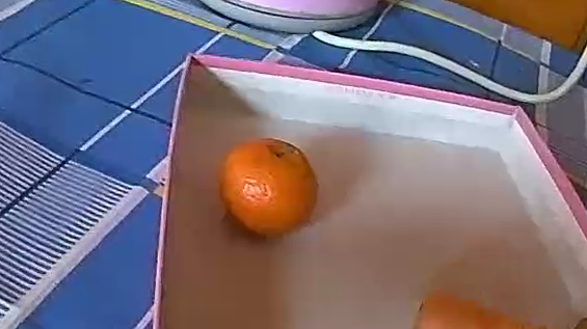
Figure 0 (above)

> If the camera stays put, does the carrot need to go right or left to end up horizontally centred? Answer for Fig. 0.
Left
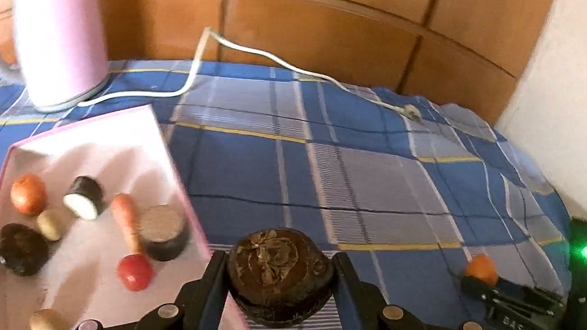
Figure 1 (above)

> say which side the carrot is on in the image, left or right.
Left
